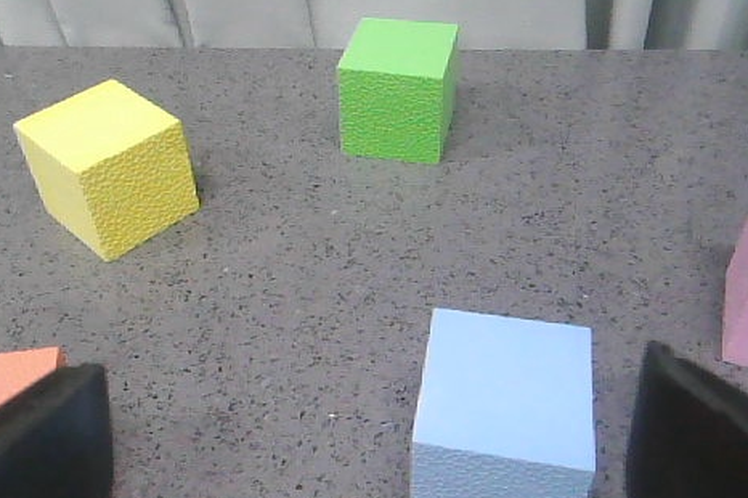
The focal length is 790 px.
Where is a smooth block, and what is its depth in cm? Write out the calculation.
Location: (503, 432)
Opposite edges: (416, 420), (594, 445)
Size in pixels = √((594 - 416)² + (445 - 420)²) = 180 px
Real size ≈ 5.9 cm
Depth = focal length · real size / size in pixels = 790 · 5.9 / 180 = 25.9 cm
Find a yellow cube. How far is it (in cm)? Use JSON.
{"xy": [106, 156], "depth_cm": 38.4}
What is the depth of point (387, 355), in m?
0.37
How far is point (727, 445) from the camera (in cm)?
8.2
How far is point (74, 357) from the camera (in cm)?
36.9
